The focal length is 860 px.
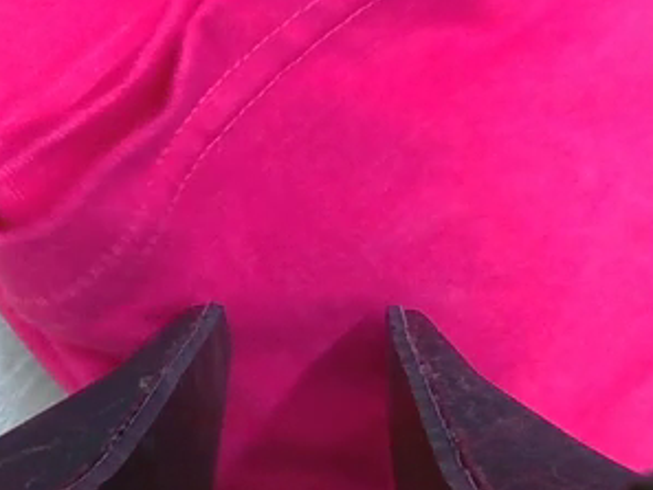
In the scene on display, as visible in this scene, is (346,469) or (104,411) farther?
(346,469)

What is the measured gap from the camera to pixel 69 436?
0.09m

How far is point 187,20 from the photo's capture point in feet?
0.47

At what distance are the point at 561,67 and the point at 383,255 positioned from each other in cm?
5.1

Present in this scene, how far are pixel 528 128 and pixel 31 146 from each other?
3.54 inches

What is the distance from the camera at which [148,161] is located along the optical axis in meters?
0.14

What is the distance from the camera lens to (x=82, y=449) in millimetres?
87

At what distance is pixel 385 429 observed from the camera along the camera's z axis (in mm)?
159

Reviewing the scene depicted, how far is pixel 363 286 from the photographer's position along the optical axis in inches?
6.18

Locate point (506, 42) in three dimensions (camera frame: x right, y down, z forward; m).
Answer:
(0.034, -0.038, 0.162)

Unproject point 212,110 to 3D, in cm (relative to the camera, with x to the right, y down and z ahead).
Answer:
(-1.9, -2.3, 14.6)

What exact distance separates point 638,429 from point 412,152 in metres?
0.07

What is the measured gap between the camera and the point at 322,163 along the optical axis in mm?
154

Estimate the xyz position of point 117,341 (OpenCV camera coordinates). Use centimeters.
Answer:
(-3.5, 1.6, 14.6)

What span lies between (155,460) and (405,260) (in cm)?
7.4

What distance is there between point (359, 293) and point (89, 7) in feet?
0.23

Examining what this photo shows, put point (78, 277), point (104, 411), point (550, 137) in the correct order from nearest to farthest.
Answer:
point (104, 411) → point (78, 277) → point (550, 137)

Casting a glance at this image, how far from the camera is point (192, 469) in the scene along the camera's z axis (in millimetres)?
121

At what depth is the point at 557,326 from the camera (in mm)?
167

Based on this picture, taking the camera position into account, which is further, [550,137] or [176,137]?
[550,137]

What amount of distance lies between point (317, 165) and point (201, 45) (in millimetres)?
29

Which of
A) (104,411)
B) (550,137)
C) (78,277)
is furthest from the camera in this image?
(550,137)
